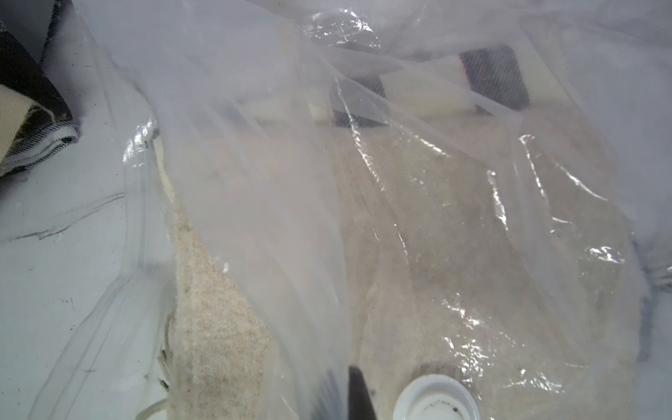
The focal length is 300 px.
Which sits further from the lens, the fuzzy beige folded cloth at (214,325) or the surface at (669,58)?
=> surface at (669,58)
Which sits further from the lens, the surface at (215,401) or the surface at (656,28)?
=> surface at (656,28)
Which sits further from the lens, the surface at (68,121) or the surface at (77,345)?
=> surface at (68,121)
